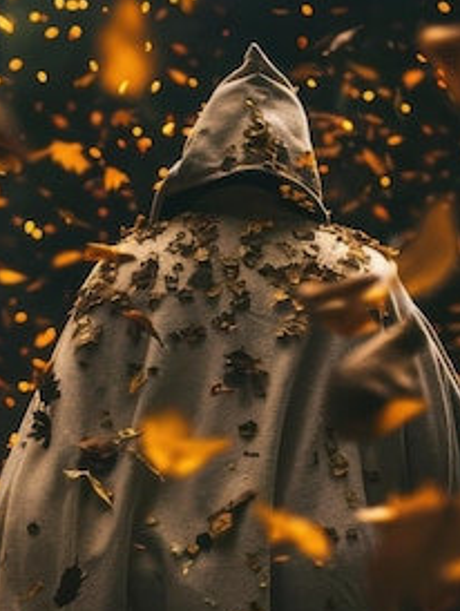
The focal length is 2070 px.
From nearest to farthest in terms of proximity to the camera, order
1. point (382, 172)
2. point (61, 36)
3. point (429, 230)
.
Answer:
point (429, 230) < point (382, 172) < point (61, 36)

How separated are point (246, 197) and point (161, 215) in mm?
212

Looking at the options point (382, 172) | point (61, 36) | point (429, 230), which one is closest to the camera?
point (429, 230)

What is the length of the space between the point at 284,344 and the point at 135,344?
31cm

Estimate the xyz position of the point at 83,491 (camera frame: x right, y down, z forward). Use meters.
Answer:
(-0.30, 0.38, 4.22)

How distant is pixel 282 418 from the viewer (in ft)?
13.7

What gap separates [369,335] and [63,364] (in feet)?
2.12

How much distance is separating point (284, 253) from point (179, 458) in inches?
22.7

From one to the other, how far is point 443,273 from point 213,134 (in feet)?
1.96

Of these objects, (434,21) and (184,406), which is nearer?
(184,406)

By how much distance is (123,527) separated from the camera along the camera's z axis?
163 inches

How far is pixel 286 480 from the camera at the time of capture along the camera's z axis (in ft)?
13.7

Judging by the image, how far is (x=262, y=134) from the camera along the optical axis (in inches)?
175

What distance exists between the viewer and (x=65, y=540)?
422 cm

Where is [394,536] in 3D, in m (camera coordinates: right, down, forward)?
(0.25, 0.35, 3.17)

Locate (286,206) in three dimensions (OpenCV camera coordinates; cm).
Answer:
(12, -21, 447)

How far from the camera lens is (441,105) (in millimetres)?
12553

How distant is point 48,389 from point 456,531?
1428mm

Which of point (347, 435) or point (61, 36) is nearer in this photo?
point (347, 435)

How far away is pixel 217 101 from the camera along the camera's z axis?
451cm

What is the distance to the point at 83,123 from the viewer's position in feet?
45.4

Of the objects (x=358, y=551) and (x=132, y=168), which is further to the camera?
(x=132, y=168)

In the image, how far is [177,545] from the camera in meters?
4.14
